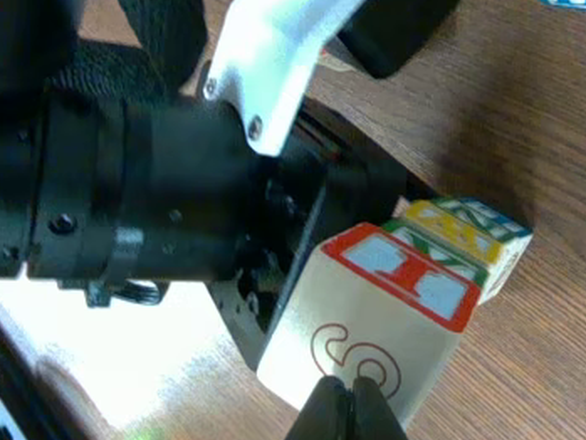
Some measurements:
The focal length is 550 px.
How far into the scene is pixel (308, 116), counting from the camera?
a: 10 cm
b: 4 cm
c: 17 cm
d: 6 cm
Answer: c
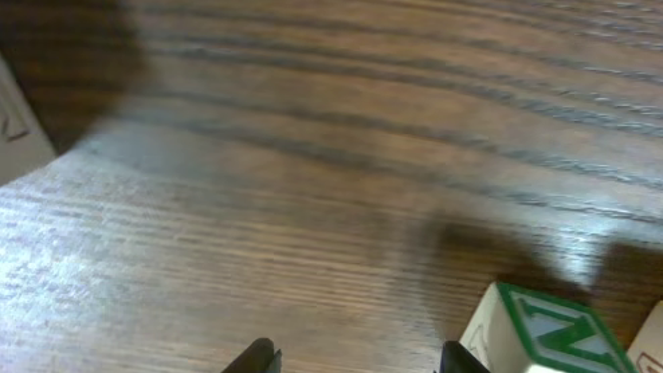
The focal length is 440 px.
How far into the scene is pixel (466, 247), counting from the camera?
a: 11 cm
b: 21 cm
c: 41 cm
Answer: a
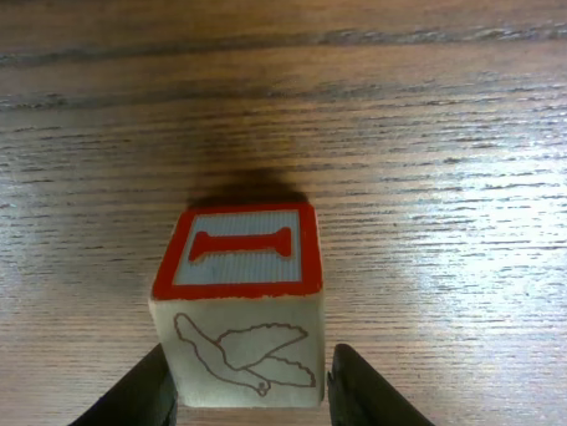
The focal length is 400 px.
How far into the scene is pixel (61, 277), counting from the camera?
a: 55 cm
b: 18 cm
c: 10 cm
d: 31 cm
Answer: c
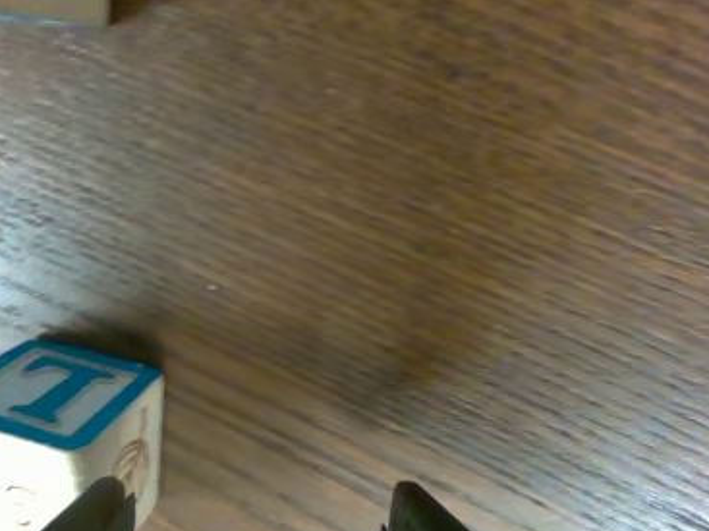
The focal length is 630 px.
How far into the scene is pixel (169, 344), counting from the camera?
a: 17 cm
b: 11 cm
Answer: b
